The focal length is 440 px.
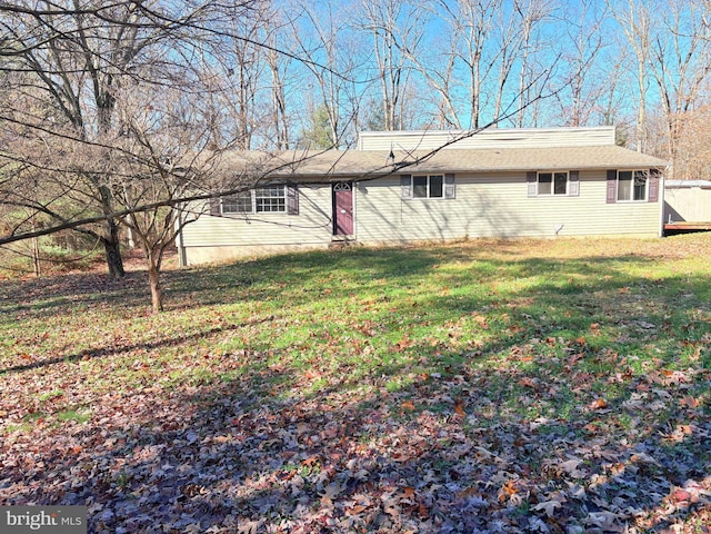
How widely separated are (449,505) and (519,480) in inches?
20.3

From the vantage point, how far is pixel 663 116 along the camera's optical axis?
95.5 feet

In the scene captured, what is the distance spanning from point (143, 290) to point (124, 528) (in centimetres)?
880

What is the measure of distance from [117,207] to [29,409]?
730cm

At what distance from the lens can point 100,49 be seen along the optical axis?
5.00 meters

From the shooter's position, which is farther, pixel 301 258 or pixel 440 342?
pixel 301 258

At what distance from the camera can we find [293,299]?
337 inches

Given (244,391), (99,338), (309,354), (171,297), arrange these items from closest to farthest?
(244,391) < (309,354) < (99,338) < (171,297)

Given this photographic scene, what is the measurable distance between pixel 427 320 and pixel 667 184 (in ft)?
62.7

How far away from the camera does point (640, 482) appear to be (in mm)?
2707

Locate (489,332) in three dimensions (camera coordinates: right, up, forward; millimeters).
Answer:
(1702, -826, 5562)

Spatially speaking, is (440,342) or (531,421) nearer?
(531,421)

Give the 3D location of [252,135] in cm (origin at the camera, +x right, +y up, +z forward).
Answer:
(-183, 234, 778)

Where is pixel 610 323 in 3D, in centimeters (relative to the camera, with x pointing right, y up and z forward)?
(323, -71, 555)

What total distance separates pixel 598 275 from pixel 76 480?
8945 millimetres

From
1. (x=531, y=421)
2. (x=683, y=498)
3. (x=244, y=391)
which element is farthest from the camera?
(x=244, y=391)

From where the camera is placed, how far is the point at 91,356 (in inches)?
243

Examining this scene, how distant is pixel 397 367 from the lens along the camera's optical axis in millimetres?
4781

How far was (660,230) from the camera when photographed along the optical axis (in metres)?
15.1

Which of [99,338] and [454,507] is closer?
[454,507]

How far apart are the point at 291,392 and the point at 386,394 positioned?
0.99 metres

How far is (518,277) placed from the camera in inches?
354

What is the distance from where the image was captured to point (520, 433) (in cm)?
337
